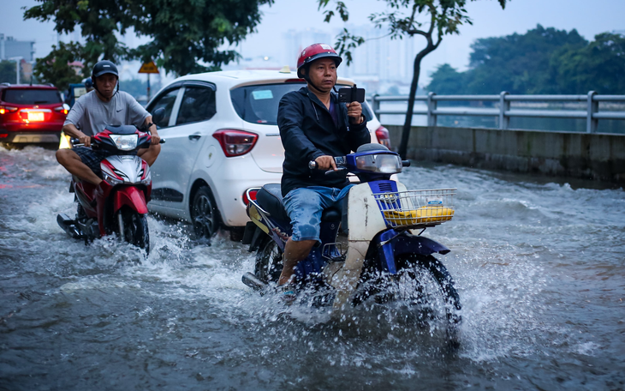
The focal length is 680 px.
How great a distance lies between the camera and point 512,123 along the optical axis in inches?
566

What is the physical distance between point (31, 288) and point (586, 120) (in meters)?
9.44

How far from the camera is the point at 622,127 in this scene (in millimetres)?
11203

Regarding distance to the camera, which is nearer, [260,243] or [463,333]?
[463,333]

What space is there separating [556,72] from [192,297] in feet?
247

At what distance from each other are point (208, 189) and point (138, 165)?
2.62 feet

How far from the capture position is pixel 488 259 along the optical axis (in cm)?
591

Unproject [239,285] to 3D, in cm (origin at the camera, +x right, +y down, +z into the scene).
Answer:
(-54, 66, 506)

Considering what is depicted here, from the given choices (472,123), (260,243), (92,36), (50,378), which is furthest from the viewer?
(92,36)

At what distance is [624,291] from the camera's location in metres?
4.90

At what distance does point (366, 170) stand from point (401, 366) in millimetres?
1034

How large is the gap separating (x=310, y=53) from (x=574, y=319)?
2332 mm

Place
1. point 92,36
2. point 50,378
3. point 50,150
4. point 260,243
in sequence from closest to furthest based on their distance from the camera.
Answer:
point 50,378 < point 260,243 < point 50,150 < point 92,36

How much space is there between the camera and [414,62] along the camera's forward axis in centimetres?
1619

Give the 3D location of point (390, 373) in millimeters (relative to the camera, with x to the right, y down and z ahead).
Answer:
(386, 874, 3361)

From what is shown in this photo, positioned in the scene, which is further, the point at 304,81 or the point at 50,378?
the point at 304,81

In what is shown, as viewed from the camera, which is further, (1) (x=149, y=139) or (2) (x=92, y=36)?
(2) (x=92, y=36)

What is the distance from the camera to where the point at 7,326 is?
4039mm

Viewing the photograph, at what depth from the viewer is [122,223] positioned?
580 cm

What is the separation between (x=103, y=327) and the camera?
4.06 metres

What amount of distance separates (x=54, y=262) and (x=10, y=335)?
1.88m

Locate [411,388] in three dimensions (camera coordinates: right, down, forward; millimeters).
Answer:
(462, 903, 3193)

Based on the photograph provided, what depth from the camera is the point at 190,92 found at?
7004 mm
